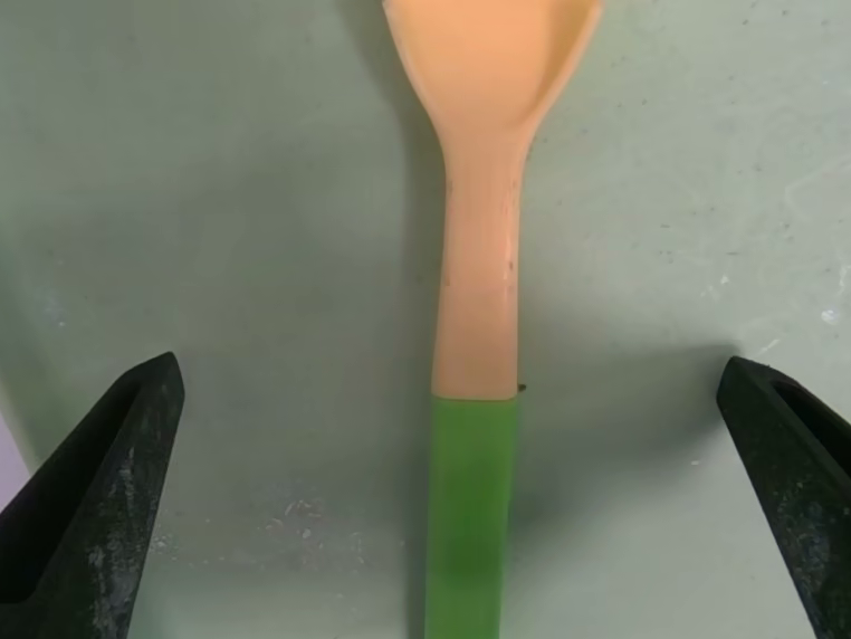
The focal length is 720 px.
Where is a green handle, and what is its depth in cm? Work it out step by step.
Pixel: (468, 536)
Edge pixels: (426, 568), (503, 571)
Span in the image = √((503 − 426)² + (571 − 568)²) = 77 px
Actual span ≈ 1.4 cm
Depth = focal length × actual span ÷ span in the image = 720 × 1.4 ÷ 77 = 13.1 cm
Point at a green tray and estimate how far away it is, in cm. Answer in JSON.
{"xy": [795, 222], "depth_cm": 11.7}
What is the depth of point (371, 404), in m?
0.132
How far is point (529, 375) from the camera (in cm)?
12.9
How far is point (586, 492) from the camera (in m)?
0.135
